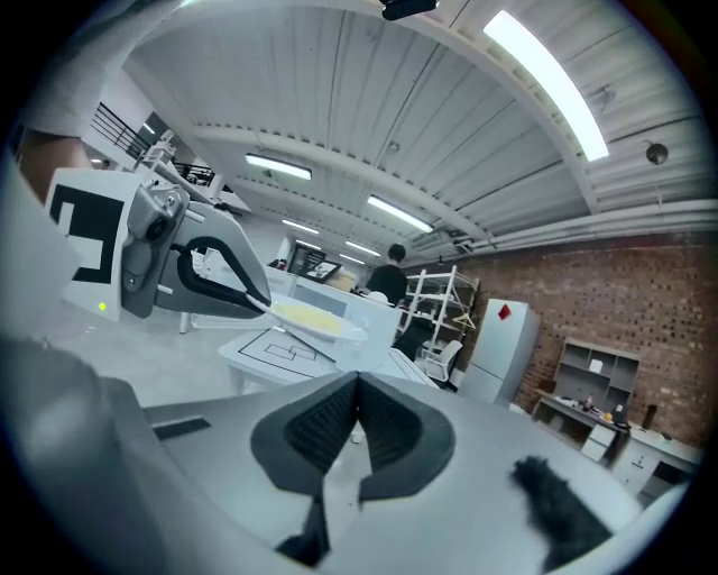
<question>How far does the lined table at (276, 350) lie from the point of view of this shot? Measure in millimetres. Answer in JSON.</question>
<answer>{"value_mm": 505}</answer>
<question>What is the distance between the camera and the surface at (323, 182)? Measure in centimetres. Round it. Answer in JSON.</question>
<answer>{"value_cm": 279}</answer>
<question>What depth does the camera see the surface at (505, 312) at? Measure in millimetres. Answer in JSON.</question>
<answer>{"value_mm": 1664}</answer>
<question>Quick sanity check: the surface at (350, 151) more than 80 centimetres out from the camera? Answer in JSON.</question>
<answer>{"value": true}</answer>
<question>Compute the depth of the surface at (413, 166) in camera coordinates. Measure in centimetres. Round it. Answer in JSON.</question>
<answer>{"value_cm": 193}</answer>
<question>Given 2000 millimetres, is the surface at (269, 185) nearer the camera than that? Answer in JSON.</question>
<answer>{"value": false}</answer>
